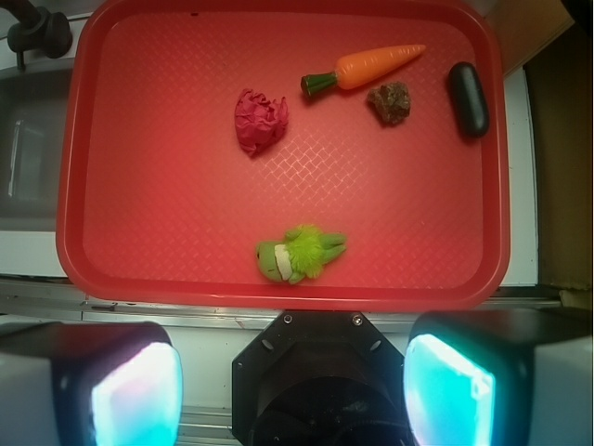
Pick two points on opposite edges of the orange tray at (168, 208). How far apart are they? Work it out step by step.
Actual span ~ 41.3 cm
Edge pixels: (63, 155), (506, 155)
Span in pixels = 506 - 63 = 443 px
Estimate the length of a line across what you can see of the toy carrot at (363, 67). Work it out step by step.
Actual span ~ 2.6 cm
Edge pixels: (358, 53), (368, 81)
Span in pixels = sqrt((368 - 358)**2 + (81 - 53)**2) = 30 px
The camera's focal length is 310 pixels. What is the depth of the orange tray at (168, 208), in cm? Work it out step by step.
Distance = focal length * actual span / span in pixels = 310 * 41.3 / 443 = 28.9 cm
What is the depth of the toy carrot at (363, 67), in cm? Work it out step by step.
Distance = focal length * actual span / span in pixels = 310 * 2.6 / 30 = 26.9 cm
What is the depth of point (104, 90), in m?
0.294
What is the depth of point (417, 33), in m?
0.294
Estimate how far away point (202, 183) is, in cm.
28.6
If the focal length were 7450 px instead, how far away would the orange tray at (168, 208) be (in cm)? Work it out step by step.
Distance = focal length * actual span / span in pixels = 7450 * 41.3 / 443 = 694.5 cm
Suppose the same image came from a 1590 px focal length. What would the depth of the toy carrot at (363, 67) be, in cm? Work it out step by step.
Distance = focal length * actual span / span in pixels = 1590 * 2.6 / 30 = 137.8 cm
